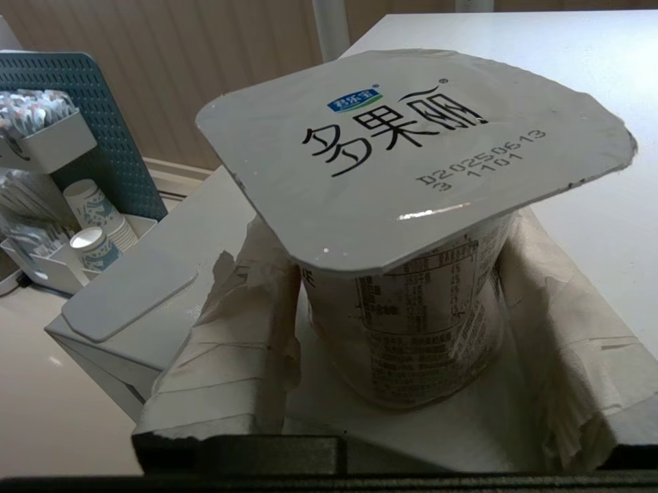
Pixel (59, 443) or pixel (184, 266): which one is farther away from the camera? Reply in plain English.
Ranking pixel (59, 443) and pixel (184, 266) by depth, the farther comes out as pixel (59, 443).
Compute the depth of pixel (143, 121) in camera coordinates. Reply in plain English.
Pixel (143, 121) has a depth from the camera of 1120 millimeters.
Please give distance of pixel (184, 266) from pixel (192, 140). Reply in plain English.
The 3D distance between pixel (184, 266) and pixel (192, 140) comes to 997 millimeters.
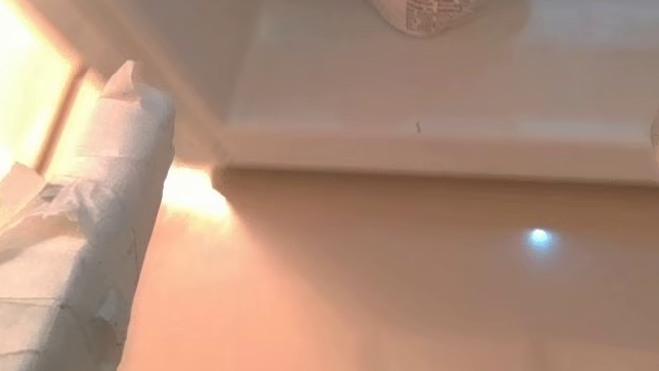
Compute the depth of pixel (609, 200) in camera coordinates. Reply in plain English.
Pixel (609, 200) has a depth from the camera of 261 millimeters.
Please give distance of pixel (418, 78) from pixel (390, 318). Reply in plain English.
The 3D distance between pixel (418, 78) and pixel (390, 318) comes to 95 millimeters.
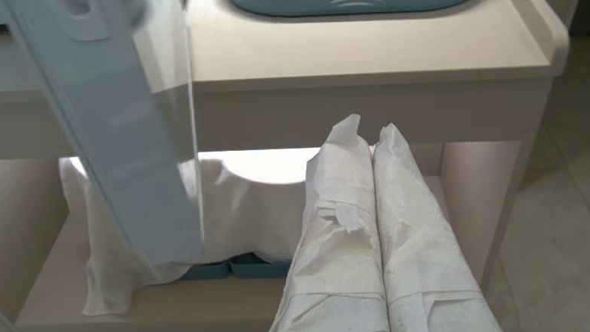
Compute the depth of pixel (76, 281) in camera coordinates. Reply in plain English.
Pixel (76, 281) has a depth from the camera of 967 millimeters.
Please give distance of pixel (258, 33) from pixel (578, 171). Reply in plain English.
The 3D distance between pixel (258, 33) and pixel (578, 171) comes to 1380 millimeters.
